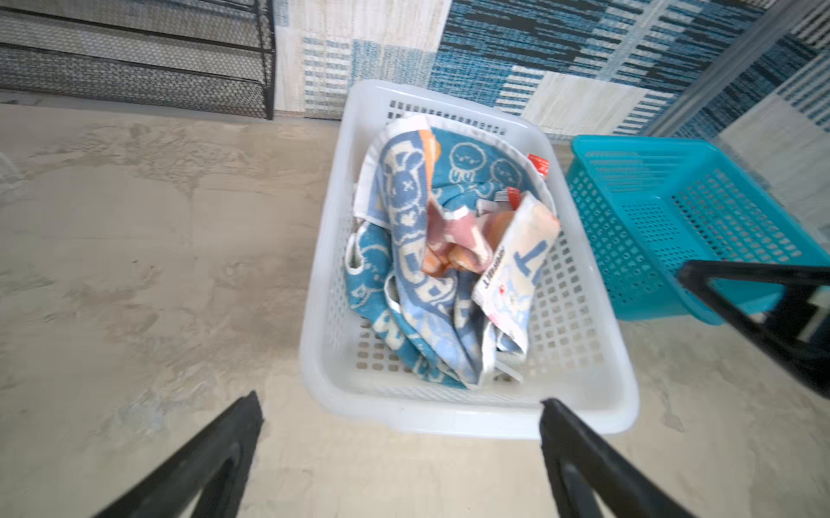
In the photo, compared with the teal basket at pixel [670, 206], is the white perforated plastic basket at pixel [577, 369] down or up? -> down
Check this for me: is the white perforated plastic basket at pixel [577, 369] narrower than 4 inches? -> no
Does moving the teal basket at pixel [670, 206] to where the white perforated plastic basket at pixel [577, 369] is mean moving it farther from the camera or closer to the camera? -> closer
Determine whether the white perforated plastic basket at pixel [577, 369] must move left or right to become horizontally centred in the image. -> left
